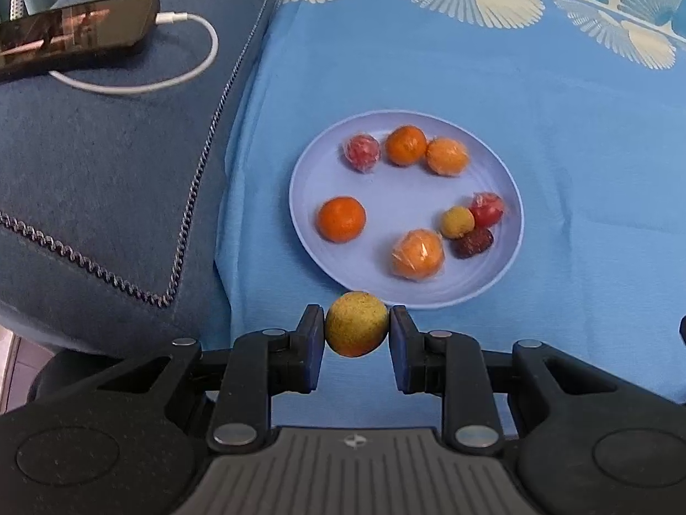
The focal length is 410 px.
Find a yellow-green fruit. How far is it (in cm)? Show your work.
Position in the image: (357, 323)
Opposite edges: (356, 292), (356, 356)
Size in the image = 356 - 292 = 64 px
Physical size ≈ 2.3 cm
Distance from the camera = focal length * physical size / size in the image = 410 * 2.3 / 64 = 14.7 cm
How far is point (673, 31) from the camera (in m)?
0.603
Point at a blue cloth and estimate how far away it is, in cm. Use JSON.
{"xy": [657, 186], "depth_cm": 39.7}
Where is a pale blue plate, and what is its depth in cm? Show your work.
Position in the image: (399, 198)
Opposite edges: (294, 168), (518, 249)
Size in the image = sqrt((518 - 294)^2 + (249 - 168)^2) = 238 px
Physical size ≈ 19.8 cm
Distance from the camera = focal length * physical size / size in the image = 410 * 19.8 / 238 = 34.1 cm
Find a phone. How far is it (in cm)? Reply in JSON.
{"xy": [89, 33], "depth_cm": 21.4}
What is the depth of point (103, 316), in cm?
18.8
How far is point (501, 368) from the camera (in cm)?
9.5
